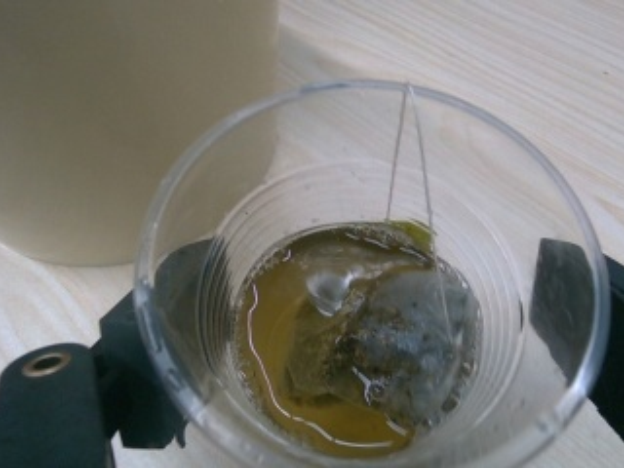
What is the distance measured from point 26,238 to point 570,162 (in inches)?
8.97

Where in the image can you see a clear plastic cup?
(369, 283)

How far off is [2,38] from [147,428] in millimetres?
76

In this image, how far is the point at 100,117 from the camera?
109 millimetres

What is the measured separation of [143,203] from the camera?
14.2 centimetres

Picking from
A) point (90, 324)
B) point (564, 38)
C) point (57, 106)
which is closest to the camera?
point (57, 106)

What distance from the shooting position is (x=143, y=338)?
0.226 ft

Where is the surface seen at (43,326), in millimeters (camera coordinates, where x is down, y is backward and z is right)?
(32, -155, -94)

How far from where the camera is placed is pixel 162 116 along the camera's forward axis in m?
0.119

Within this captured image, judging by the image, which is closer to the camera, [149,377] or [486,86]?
[149,377]

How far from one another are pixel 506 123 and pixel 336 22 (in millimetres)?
117

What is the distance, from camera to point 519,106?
0.705ft

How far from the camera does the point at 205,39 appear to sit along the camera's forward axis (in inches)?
4.45

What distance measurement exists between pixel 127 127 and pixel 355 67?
0.149 m

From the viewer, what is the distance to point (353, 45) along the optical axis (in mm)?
239

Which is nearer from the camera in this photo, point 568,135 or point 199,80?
point 199,80

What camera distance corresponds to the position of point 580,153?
0.198 meters

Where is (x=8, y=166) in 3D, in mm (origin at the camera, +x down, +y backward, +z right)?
(-17, -114, -78)
